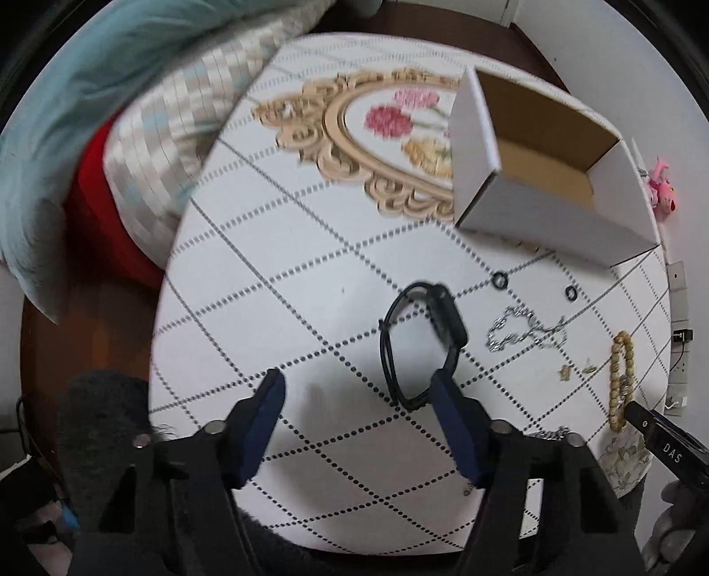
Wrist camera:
[INFO] camera-to-spot at (436, 187) distance: 7.5 inches
[INFO] nearer of the spot at (250, 297) and the spot at (322, 95): the spot at (250, 297)
[INFO] distance camera to the spot at (405, 196): 7.5 inches
[INFO] estimated depth of the spot at (204, 144): 9.0 inches
